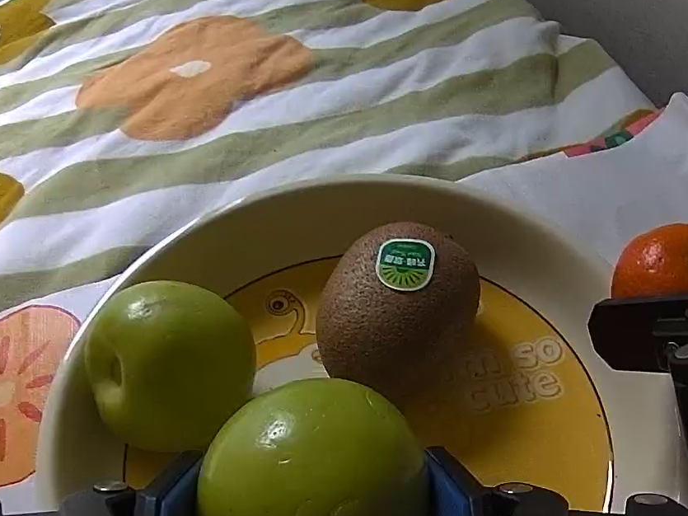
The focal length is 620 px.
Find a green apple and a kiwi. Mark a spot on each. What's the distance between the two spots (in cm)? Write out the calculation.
Green apple: at (171, 356), depth: about 17.1 cm
Kiwi: at (387, 337), depth: about 18.5 cm
Gap in the image plane: about 6.3 cm
Depth gap = 18.5 - 17.1 = 1.4 cm
Straight-line distance = sqrt(gap in the image plane^2 + depth gap^2) = sqrt(6.3^2 + 1.4^2) = 6.5 cm
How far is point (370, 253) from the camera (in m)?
0.196
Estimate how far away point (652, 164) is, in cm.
27.0
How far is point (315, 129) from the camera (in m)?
0.609
